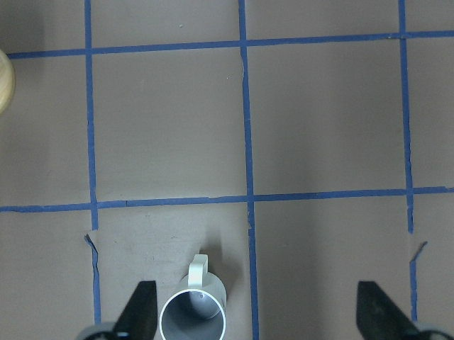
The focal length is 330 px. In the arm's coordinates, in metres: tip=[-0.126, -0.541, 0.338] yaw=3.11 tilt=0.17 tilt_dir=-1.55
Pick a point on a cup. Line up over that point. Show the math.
Cup: at (193, 314)
Spot straight below the gripper: (241, 222)
Offset right in the picture ≈ -0.075 m
Offset up in the picture ≈ -0.136 m
Picture right, in the arm's axes = (cos(yaw), sin(yaw)) = (cos(3.11), sin(3.11)) = (-1.000, 0.032)
Picture up, in the arm's axes = (-sin(yaw), cos(yaw)) = (-0.032, -1.000)
Move = offset right × picture right + offset up × picture up = -0.075 × (-1.000, 0.032) + (-0.136) × (-0.032, -1.000) = (0.079, 0.134) m
Goal = tip + move = (-0.126, -0.541) + (0.079, 0.134) = (-0.047, -0.407) m
Length of the move = √(0.079² + 0.134²) = 0.156 m
Lined up to begin with (within 0.02 m)? 0.156 ≥ 0.02, so no
